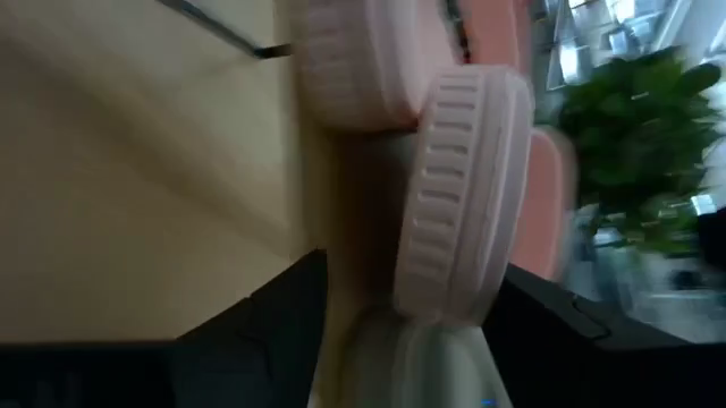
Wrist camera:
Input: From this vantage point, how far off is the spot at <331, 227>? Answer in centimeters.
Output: 11 centimeters from the camera.
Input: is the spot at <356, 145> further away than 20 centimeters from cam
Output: no
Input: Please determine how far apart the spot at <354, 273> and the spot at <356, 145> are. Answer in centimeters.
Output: Roughly 4 centimeters in a straight line.
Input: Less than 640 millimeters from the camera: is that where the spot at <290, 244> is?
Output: yes
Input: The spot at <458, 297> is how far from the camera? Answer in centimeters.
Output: Estimated at 8 centimeters.
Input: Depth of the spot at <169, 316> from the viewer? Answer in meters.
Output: Close to 0.22 meters.
